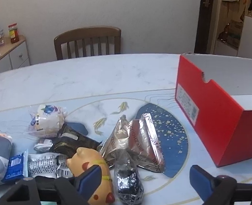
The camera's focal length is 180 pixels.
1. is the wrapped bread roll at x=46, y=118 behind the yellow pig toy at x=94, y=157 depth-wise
yes
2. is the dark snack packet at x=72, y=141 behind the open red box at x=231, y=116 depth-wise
yes
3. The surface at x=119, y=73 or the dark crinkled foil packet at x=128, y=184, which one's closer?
dark crinkled foil packet at x=128, y=184
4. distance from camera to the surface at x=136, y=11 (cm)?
117.4
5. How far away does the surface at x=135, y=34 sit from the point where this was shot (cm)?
126.8
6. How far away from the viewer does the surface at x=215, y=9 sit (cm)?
259.6
